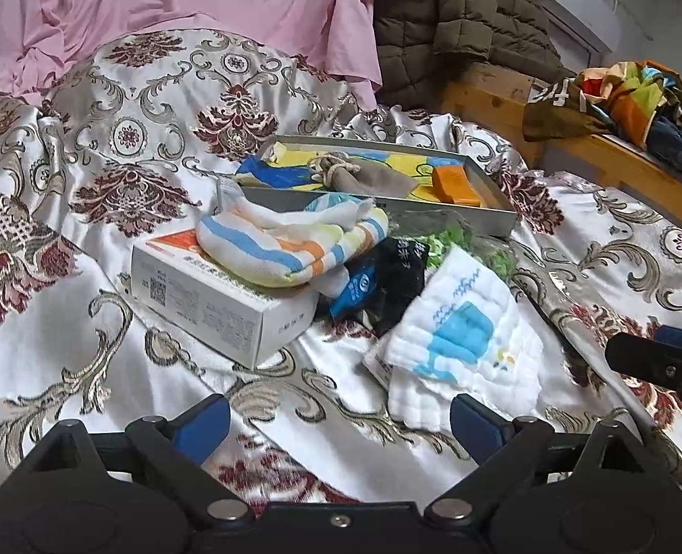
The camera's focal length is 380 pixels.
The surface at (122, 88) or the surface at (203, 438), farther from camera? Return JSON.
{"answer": "surface at (122, 88)"}

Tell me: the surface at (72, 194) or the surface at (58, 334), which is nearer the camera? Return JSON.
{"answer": "surface at (58, 334)"}

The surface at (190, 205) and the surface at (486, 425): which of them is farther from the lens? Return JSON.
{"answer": "surface at (190, 205)"}

